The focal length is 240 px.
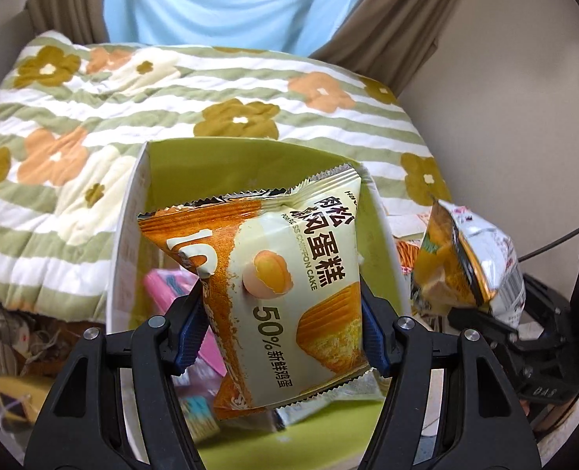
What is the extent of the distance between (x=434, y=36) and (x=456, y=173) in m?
0.726

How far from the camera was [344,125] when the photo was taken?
78.7cm

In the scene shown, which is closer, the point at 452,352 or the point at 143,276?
the point at 452,352

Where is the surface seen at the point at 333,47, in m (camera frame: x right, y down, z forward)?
(0.234, -0.929, 0.927)

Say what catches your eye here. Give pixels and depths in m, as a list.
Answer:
- orange-and-cream chiffon cake packet [282, 287]: 0.082 m
- green open box [219, 166]: 0.233 m

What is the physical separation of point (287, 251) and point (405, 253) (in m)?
0.269

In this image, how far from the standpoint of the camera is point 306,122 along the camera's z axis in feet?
2.388

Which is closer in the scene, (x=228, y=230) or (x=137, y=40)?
(x=228, y=230)

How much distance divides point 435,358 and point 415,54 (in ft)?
4.625

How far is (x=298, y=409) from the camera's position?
0.658 feet

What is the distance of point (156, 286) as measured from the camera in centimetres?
18.7

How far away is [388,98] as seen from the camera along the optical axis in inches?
39.48

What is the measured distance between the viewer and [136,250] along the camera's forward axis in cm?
17.6

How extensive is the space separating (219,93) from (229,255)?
785mm

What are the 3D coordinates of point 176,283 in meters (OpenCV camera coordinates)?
(-0.098, 0.045, 0.194)

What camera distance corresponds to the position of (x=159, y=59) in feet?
1.992

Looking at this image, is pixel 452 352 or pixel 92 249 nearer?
pixel 452 352

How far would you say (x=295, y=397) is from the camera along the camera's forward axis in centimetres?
9.2
